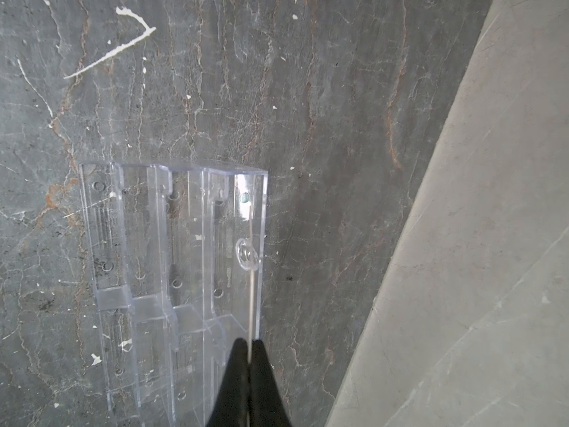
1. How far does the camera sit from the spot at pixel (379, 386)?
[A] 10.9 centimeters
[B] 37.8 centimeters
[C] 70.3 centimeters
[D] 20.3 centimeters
[B] 37.8 centimeters
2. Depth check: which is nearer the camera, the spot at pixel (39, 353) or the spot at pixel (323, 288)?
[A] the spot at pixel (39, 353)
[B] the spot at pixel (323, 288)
[A] the spot at pixel (39, 353)
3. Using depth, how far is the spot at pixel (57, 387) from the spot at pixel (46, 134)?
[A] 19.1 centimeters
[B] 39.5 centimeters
[A] 19.1 centimeters
